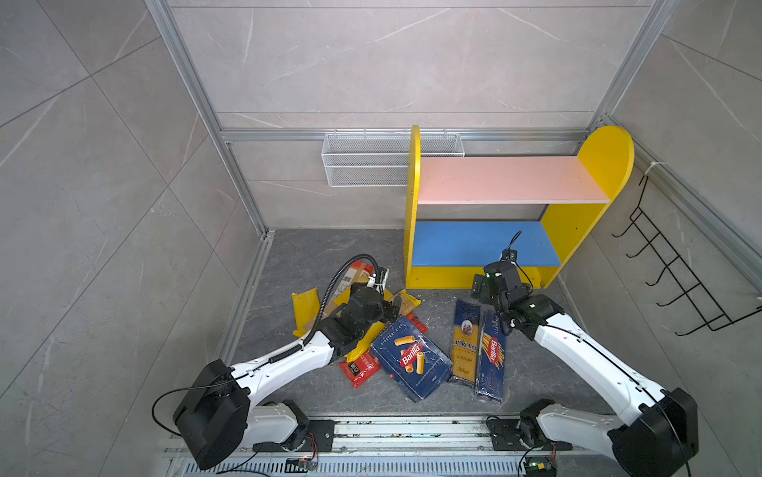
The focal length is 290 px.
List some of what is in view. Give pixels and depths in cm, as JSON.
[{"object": "blue yellow spaghetti bag", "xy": [465, 330], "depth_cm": 90.9}, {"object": "black wire hook rack", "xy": [673, 263], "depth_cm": 69.0}, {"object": "white wire mesh basket", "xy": [369, 163], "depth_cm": 89.8}]
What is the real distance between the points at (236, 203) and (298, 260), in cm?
30.9
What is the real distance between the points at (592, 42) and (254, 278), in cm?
127.7
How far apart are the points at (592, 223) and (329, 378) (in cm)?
85.9
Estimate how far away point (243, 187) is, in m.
1.071
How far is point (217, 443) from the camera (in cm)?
40.4
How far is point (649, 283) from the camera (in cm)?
72.5
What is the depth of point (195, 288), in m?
0.844
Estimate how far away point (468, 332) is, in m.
0.908
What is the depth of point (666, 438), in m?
0.385
